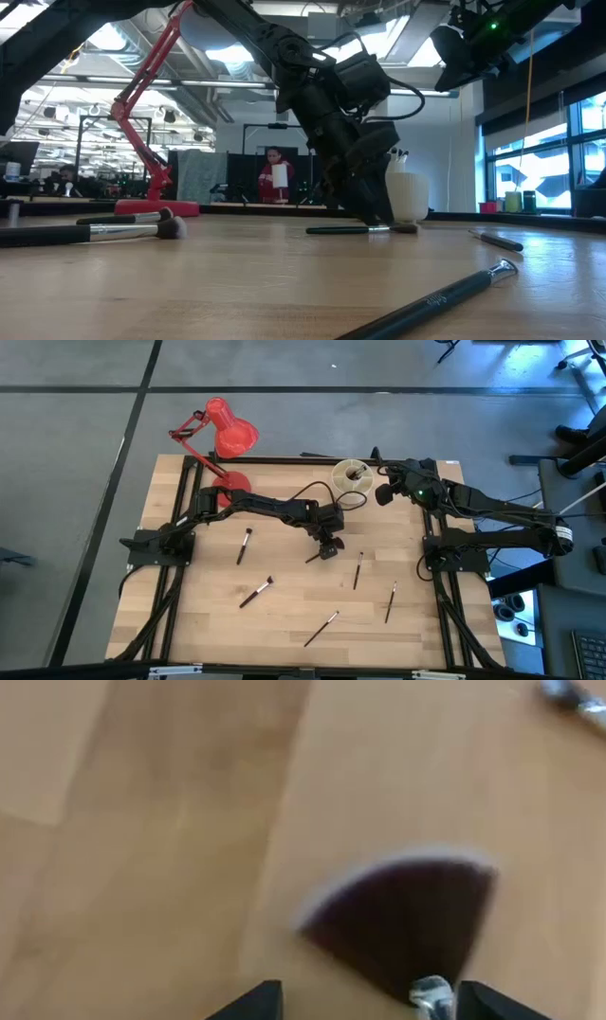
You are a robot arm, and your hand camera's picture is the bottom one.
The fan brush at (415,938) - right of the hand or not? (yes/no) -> Yes
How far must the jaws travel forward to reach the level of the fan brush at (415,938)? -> 12 mm
